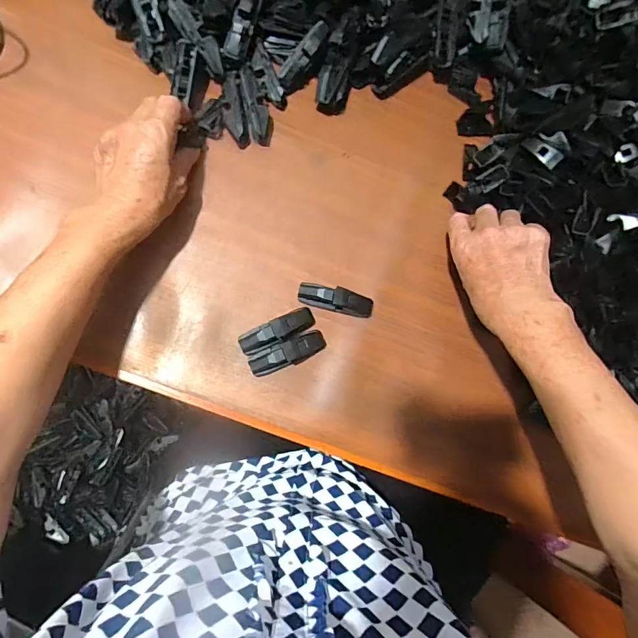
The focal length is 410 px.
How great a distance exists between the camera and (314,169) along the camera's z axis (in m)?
0.430

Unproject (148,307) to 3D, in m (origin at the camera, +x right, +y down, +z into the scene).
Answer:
(-0.160, -0.011, 0.382)

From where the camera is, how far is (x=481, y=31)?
425mm

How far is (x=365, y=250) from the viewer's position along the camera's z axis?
420 millimetres

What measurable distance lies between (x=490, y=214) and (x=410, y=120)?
0.154 metres

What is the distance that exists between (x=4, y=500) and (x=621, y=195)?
560 mm

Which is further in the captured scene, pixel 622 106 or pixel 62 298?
pixel 622 106

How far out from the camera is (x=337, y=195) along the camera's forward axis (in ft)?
1.402

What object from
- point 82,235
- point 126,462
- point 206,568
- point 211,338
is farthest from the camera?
point 126,462

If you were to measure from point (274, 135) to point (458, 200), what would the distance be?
21.1 centimetres

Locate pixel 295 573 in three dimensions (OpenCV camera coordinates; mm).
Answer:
(-17, 185, 296)

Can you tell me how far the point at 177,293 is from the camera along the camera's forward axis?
38.8 centimetres

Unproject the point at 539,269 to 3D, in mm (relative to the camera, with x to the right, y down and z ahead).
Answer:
(182, -41, 337)

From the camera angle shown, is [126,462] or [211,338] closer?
[211,338]

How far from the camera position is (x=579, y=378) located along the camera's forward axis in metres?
0.296

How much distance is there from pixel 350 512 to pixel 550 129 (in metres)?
0.435

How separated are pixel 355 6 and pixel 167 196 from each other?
0.271 metres

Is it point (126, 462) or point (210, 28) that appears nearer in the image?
point (210, 28)

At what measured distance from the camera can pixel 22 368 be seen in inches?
10.71

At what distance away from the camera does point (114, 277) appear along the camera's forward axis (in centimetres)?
38.7

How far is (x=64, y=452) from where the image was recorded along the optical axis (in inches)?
31.21

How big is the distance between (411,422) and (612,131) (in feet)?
1.122

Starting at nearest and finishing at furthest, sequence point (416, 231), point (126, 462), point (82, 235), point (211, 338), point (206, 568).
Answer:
point (206, 568), point (82, 235), point (211, 338), point (416, 231), point (126, 462)
